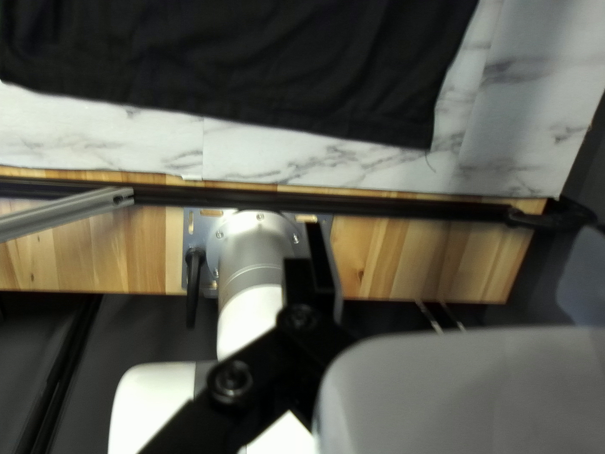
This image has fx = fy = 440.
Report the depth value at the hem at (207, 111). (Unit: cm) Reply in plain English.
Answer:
From where the picture was taken, the hem at (207, 111) is about 47.8cm away.
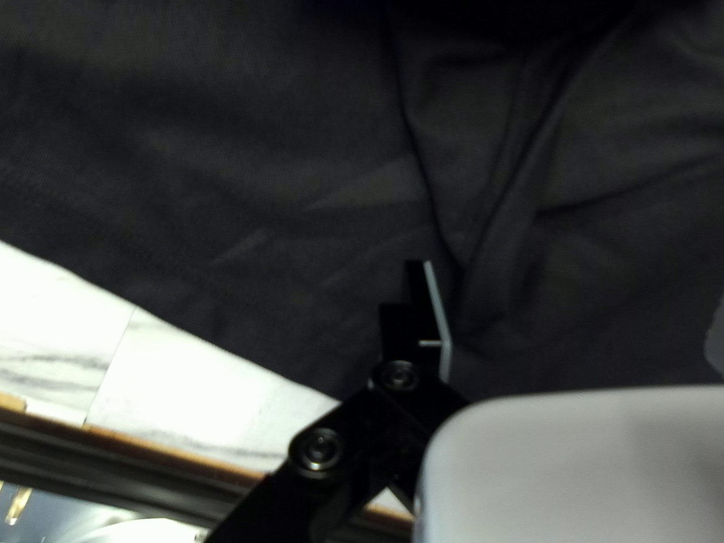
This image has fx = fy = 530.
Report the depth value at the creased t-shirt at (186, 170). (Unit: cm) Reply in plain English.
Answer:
From where the picture was taken, the creased t-shirt at (186, 170) is about 17.9cm away.
